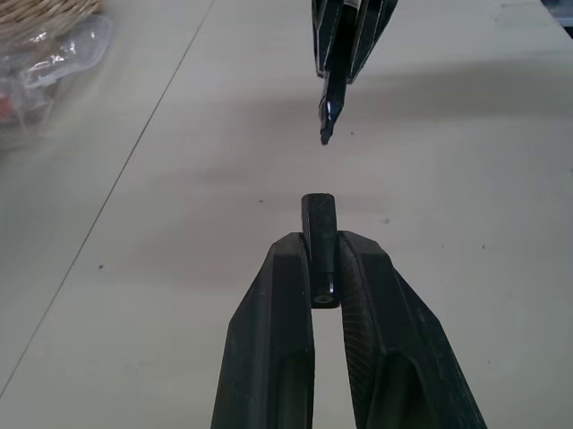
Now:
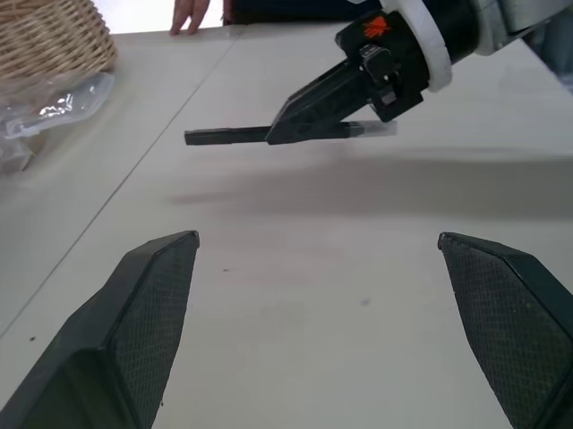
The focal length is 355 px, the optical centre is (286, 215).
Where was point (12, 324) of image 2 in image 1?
[78, 256]
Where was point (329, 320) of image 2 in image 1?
[359, 233]
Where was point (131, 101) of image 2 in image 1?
[131, 46]
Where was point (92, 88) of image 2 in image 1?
[93, 32]
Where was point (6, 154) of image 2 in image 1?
[29, 104]
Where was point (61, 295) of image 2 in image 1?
[115, 229]
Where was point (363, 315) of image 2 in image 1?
[386, 227]
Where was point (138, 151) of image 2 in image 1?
[152, 96]
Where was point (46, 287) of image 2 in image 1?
[99, 224]
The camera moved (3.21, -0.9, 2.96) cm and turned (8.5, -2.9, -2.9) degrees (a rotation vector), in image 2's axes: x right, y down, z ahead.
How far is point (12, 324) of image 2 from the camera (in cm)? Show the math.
Same point in image 1: (78, 256)
Lens distortion: too large to triangulate
Depth ≈ 20.4 cm
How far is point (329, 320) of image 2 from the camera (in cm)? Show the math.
Same point in image 1: (359, 233)
Lens distortion: small
Corrected for the turn = (359, 233) rotated by (-8.5, 2.9, 2.9) degrees = (377, 291)
Disparity in x = 377 − 329 = 48 px
Pixels from centre = 377 − 286 = 91 px
Depth = (focal length × move right − pixels from centre × move ahead) ÷ disparity = (355 × 3.21 − 91 × 2.96) ÷ 48 = (1139.55 − 269.36) ÷ 48 = 870.19 ÷ 48 = 18.1 cm
